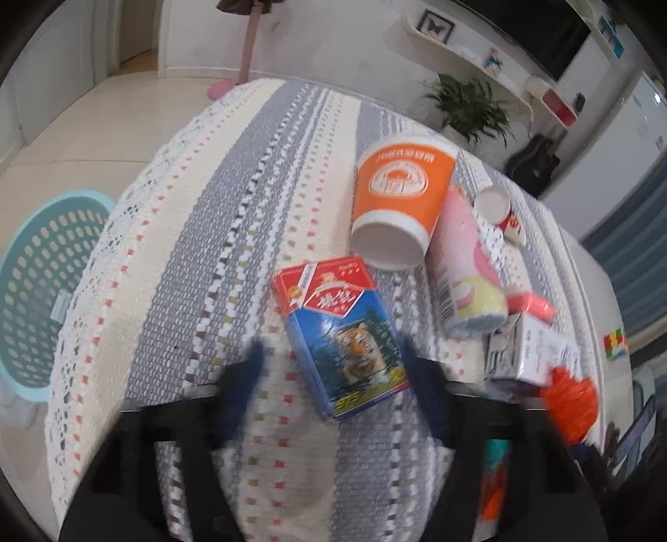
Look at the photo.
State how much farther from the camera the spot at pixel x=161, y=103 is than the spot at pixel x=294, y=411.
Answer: How much farther the spot at pixel x=161, y=103 is than the spot at pixel x=294, y=411 from the camera: 735 mm.
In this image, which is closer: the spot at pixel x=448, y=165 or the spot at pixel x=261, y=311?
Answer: Comparing the spot at pixel x=448, y=165 and the spot at pixel x=261, y=311, the smaller distance from the camera belongs to the spot at pixel x=261, y=311.
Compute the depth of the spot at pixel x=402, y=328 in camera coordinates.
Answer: The z-distance from the camera to the spot at pixel x=402, y=328 is 162 mm.
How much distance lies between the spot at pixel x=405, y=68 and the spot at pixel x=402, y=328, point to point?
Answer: Measured in 3D, the distance from the spot at pixel x=405, y=68 to the spot at pixel x=402, y=328 is 1528 mm.
